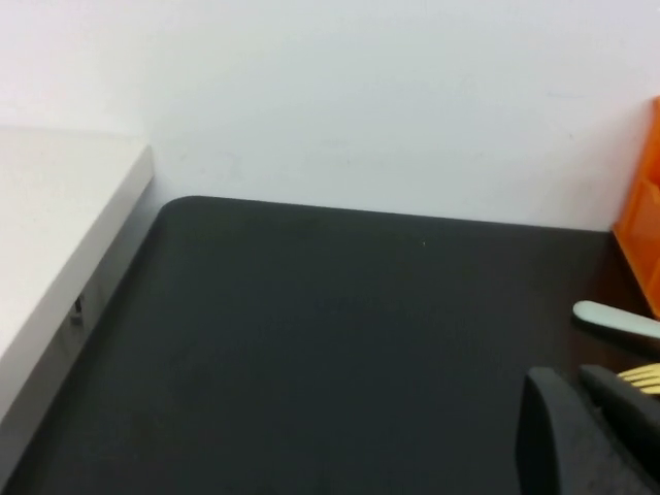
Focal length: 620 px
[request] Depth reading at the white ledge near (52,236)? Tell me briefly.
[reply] Around 429 mm.
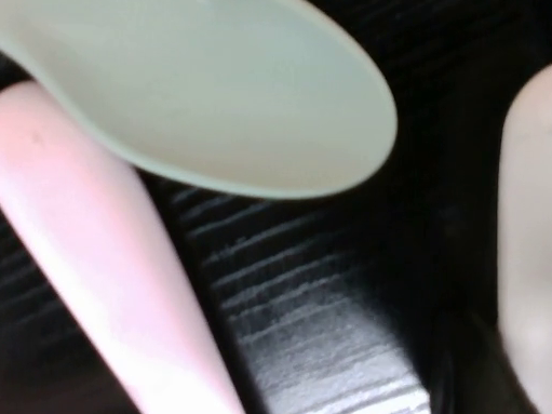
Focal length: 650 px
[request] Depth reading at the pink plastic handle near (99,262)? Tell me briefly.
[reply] Around 106 mm.
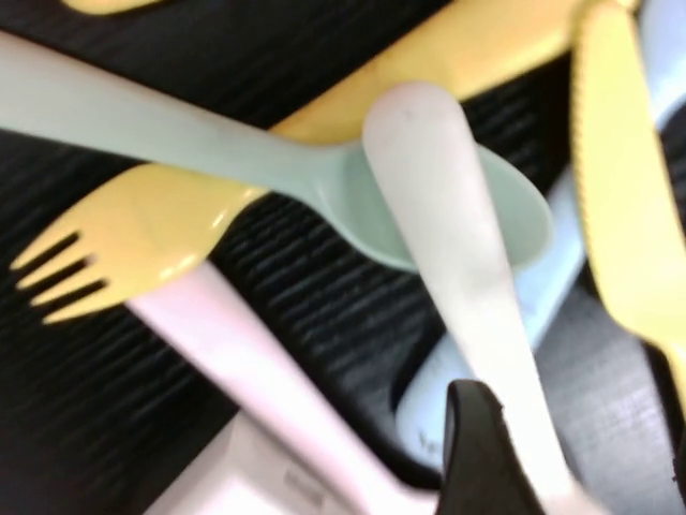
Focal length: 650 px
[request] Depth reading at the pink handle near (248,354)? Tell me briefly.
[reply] Around 159 mm.
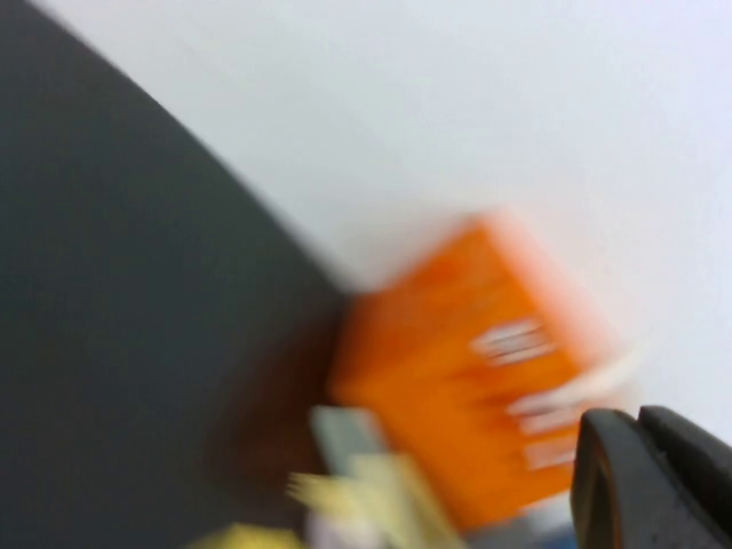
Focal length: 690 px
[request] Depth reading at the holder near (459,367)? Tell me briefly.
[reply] Around 475 mm.
